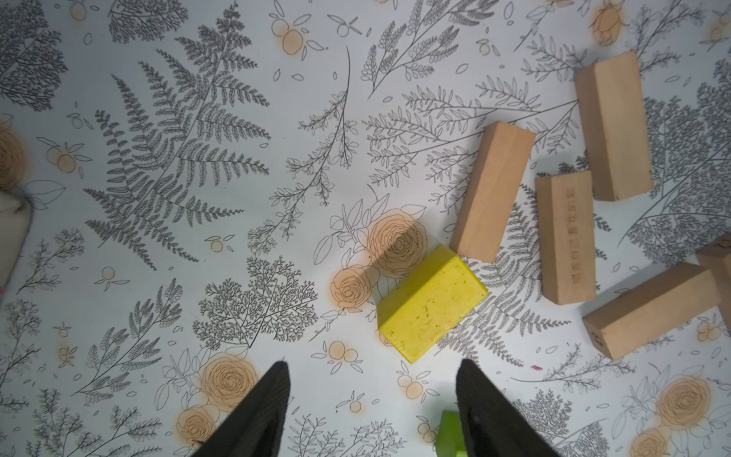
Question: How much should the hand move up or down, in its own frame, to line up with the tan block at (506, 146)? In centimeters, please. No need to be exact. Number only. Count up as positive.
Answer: 6

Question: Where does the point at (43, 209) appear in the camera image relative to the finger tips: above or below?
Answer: above

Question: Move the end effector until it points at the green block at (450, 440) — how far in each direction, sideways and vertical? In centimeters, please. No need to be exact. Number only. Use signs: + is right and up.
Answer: (5, -11)

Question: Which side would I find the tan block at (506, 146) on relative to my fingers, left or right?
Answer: right

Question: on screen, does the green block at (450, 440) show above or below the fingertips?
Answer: below

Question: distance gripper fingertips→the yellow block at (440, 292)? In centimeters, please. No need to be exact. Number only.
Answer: 6

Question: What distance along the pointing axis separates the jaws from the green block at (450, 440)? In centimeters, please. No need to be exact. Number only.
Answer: 3

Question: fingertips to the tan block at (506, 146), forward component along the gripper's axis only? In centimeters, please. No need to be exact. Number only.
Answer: 9

